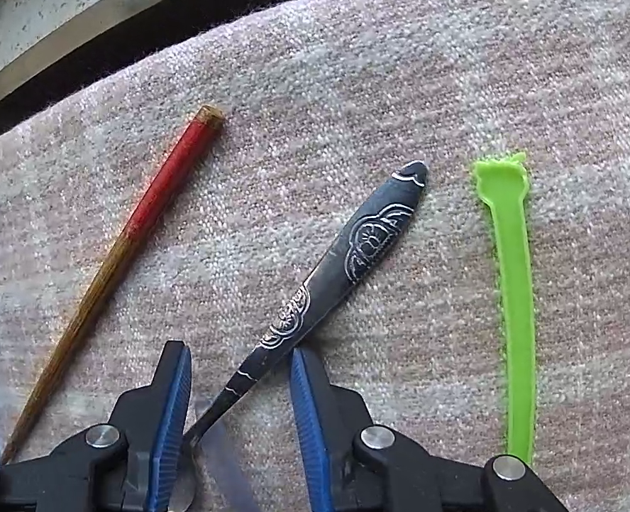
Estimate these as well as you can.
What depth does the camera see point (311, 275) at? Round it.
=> 12 cm
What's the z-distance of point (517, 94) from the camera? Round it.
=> 10 cm
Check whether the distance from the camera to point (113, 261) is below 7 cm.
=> no
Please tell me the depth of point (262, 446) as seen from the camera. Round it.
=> 13 cm
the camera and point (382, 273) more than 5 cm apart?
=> yes
